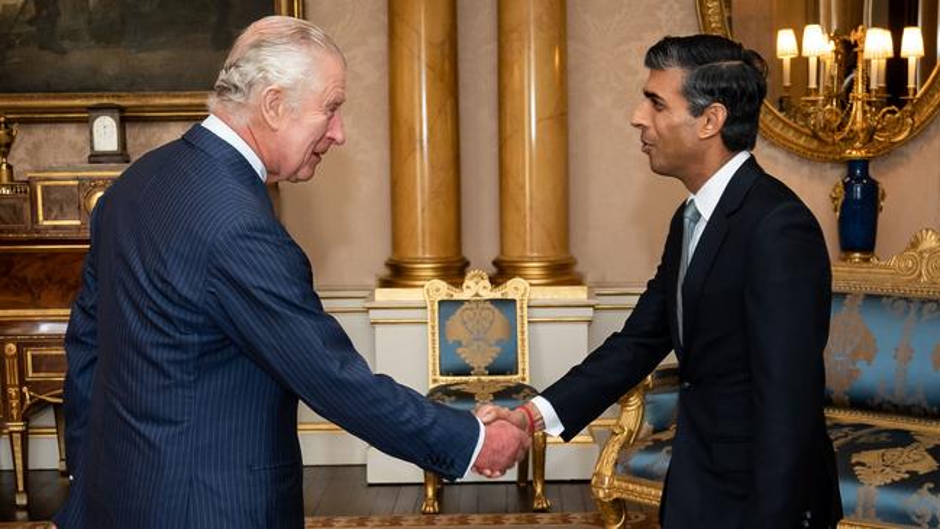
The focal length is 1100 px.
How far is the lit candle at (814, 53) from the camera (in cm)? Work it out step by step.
Opposite edges: (816, 23), (816, 88)
Physical size ≈ 32.5 cm
Size in the image = 88 - 23 = 65 px
Distance = focal length × physical size / size in the image = 1100 × 32.5 / 65 = 550.0 cm
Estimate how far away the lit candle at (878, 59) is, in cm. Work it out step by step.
Opposite edges: (878, 27), (878, 88)
Physical size ≈ 30.2 cm
Size in the image = 88 - 27 = 61 px
Distance = focal length × physical size / size in the image = 1100 × 30.2 / 61 = 544.6 cm
